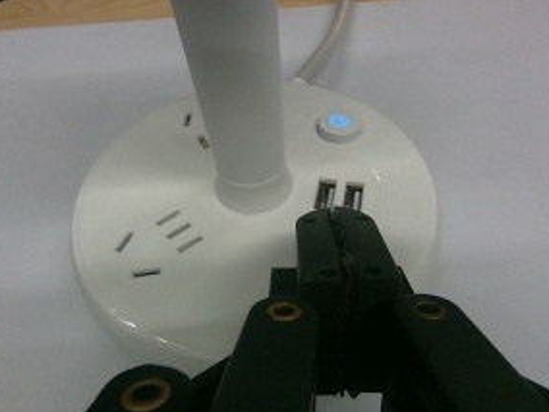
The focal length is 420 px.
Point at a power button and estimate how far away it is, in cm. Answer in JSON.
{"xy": [339, 122], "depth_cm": 14.9}
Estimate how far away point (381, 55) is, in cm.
23.0
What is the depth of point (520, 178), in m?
0.17
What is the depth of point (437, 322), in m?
0.07
